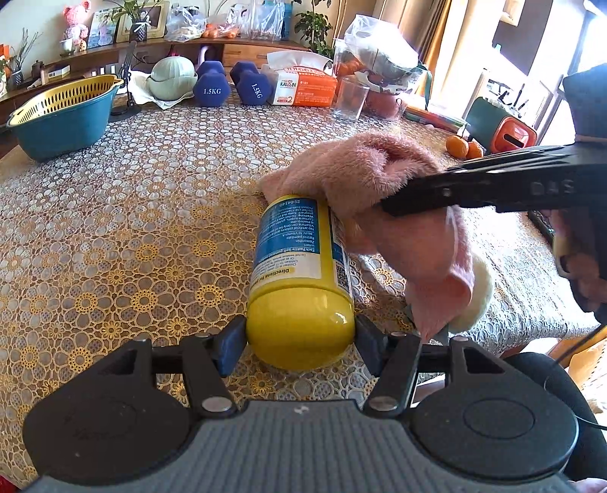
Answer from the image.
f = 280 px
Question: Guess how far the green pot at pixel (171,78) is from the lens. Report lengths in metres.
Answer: ~0.382 metres

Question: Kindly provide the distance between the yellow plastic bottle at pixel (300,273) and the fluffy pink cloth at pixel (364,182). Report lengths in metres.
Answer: ~0.066 metres

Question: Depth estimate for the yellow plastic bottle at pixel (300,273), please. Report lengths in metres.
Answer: ~0.129 metres

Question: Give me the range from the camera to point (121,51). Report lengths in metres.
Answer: ~1.124 metres

